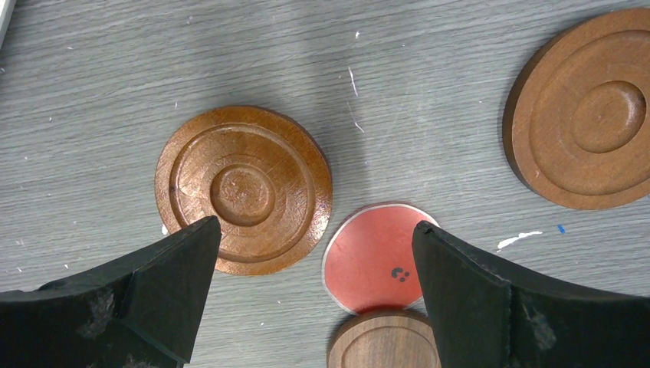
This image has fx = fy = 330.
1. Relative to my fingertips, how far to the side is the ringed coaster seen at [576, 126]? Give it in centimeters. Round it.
15 centimeters to the right.
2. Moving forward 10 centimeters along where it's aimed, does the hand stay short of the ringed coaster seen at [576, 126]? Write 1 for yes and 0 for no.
0
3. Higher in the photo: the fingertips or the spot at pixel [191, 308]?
The fingertips.
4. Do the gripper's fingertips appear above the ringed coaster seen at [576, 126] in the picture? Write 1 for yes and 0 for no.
0.
